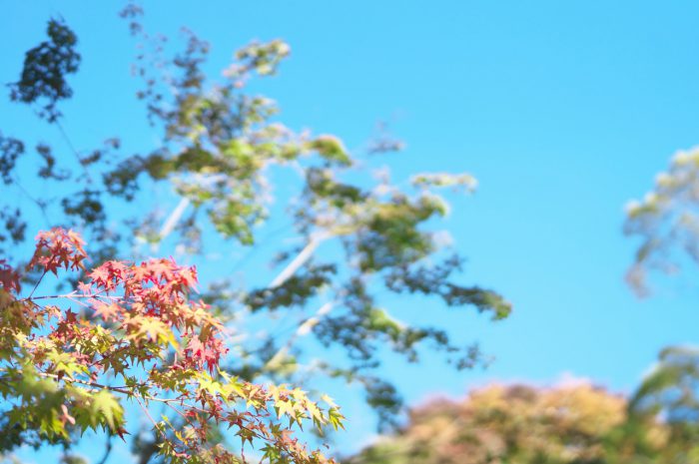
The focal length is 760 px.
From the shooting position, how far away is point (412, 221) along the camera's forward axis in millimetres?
8852

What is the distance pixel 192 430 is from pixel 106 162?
16.4 ft

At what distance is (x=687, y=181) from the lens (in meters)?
12.4

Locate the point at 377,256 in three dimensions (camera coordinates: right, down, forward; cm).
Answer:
(33, 29, 873)

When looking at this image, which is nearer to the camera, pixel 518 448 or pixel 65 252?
pixel 65 252

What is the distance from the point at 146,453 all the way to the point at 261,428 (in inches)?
173

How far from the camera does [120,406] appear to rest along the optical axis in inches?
91.9

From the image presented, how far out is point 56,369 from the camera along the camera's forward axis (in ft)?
8.82

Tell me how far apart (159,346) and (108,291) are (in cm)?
29

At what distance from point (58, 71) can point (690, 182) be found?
32.5 feet

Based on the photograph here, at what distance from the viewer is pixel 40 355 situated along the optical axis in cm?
282

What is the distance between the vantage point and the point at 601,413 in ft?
28.9

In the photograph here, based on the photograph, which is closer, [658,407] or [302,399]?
[302,399]

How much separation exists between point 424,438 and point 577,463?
5.78 feet

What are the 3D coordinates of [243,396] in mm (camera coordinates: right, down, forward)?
(-391, 606, 2805)

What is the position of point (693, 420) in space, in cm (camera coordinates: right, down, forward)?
(383, 210, 849)

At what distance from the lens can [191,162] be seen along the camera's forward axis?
8.14 metres

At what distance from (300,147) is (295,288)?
1.85m

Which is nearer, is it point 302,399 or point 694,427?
point 302,399

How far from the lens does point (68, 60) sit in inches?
269

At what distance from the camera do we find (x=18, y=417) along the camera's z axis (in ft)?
8.28
